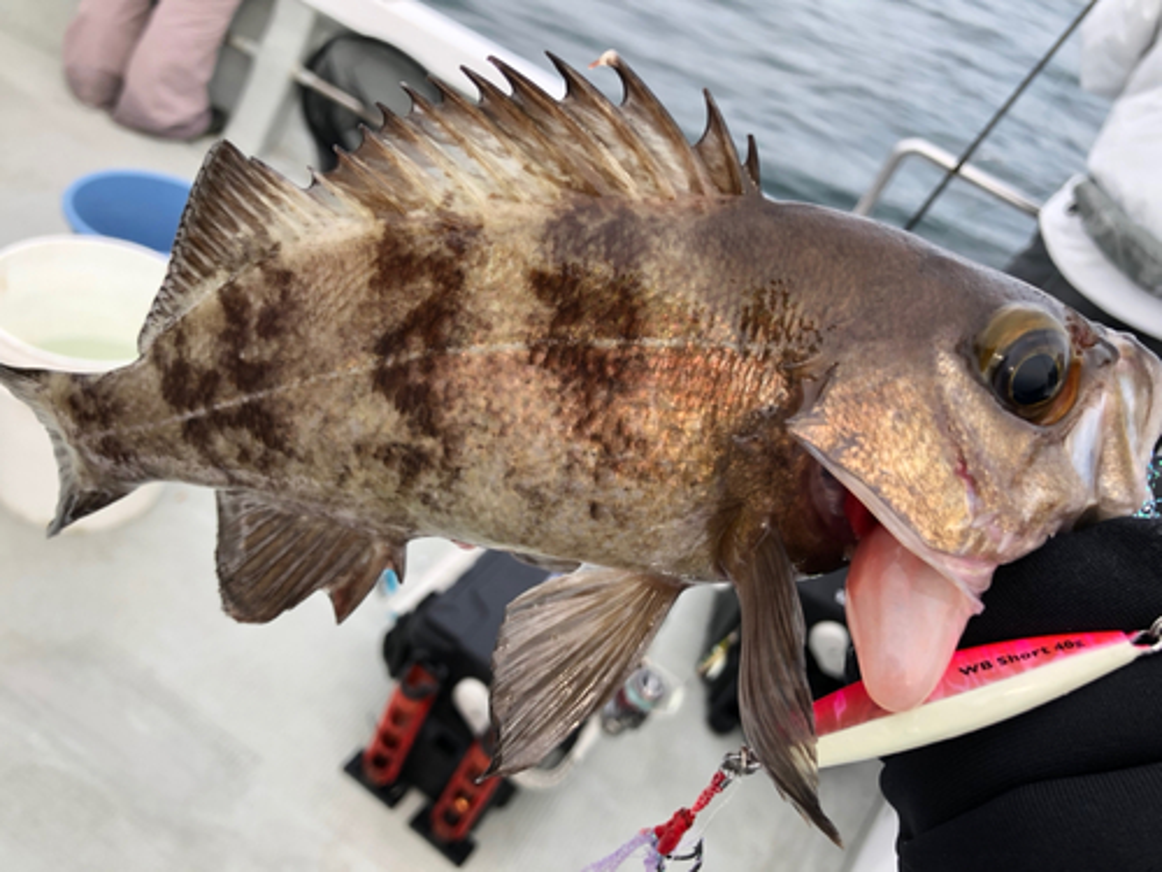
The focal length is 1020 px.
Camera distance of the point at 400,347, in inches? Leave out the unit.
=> 39
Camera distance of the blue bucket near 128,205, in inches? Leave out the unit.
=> 90
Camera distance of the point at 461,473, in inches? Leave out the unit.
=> 38
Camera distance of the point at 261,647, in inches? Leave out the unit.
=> 72
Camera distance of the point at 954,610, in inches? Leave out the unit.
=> 35
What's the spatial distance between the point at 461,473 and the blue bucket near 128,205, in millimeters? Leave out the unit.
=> 1680
